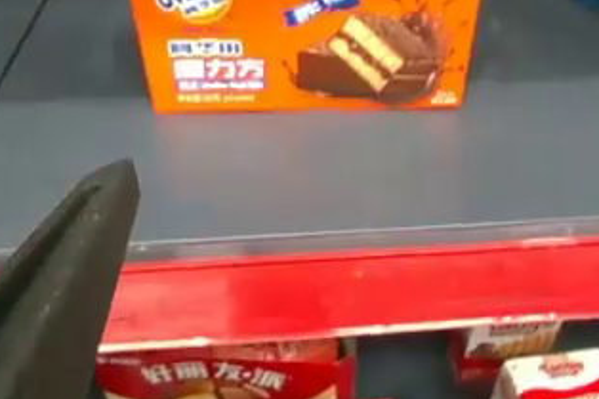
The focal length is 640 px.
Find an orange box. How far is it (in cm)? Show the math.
Location: (308, 2)
Opposite edges: (133, 10), (476, 5)
Size in pixels = sqrt((476 - 133)**2 + (10 - 5)**2) = 343 px
Actual size ~ 17.9 cm
Depth = focal length * actual size / size in pixels = 640 * 17.9 / 343 = 33.4 cm
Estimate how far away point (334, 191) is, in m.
0.318
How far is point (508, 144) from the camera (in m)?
0.357
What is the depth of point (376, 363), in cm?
71.6
